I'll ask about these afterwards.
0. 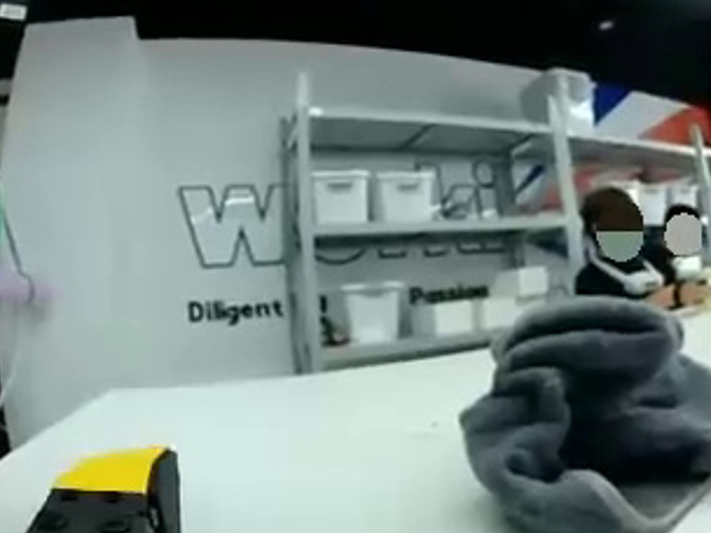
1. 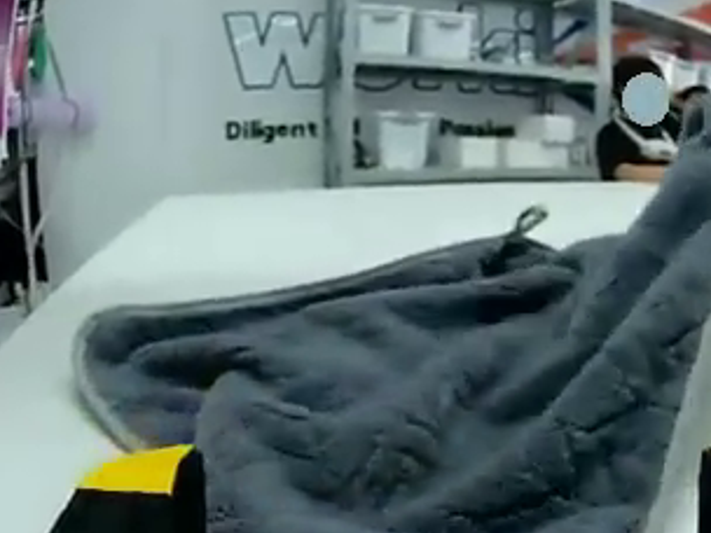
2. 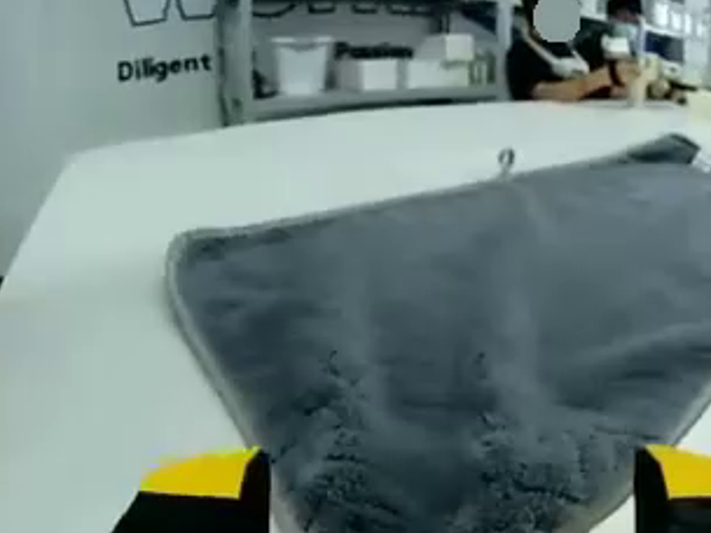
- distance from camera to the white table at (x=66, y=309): 31 cm
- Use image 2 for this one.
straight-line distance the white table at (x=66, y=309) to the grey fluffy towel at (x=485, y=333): 28 cm
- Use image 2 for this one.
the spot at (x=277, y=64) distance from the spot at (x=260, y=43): 44 cm
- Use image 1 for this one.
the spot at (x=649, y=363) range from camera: 15 cm
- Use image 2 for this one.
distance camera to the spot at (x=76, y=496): 16 cm
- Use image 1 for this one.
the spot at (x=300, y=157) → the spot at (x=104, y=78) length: 125 cm
